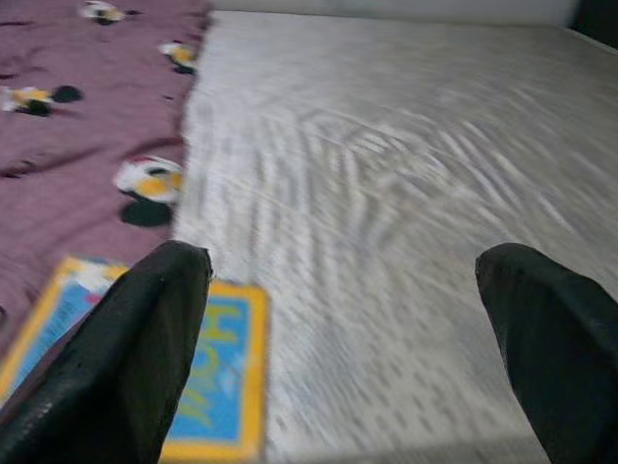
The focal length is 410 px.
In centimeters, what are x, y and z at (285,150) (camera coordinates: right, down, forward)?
(-3.5, -12.2, 62.1)

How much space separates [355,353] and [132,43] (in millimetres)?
790

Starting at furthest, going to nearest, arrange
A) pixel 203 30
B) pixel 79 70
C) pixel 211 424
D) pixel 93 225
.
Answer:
pixel 203 30 → pixel 79 70 → pixel 93 225 → pixel 211 424

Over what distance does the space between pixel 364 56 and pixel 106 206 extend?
0.75m

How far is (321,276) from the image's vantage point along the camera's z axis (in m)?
0.43

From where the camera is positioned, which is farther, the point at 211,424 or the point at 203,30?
the point at 203,30

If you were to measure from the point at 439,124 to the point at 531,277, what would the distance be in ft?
2.31

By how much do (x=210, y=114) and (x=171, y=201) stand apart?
26.4 centimetres

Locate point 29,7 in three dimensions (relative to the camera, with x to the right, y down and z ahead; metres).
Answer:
(-0.609, -0.489, 0.911)

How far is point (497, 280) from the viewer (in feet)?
0.31

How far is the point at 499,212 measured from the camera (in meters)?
0.54

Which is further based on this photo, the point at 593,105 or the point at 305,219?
the point at 593,105

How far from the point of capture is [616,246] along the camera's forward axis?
19.60 inches

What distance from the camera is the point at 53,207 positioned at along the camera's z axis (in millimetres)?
447

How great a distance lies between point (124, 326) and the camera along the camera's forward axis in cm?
6.2

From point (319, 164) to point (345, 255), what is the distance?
191mm

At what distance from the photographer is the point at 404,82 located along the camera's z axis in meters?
0.88

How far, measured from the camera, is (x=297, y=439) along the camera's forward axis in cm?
30.2

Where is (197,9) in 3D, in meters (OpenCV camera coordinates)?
(-0.279, -0.555, 1.033)

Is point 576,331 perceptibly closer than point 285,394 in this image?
Yes

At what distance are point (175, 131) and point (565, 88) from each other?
86.5 centimetres

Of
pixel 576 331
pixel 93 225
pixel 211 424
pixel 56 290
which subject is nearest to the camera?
pixel 576 331

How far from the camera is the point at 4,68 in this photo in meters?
0.72
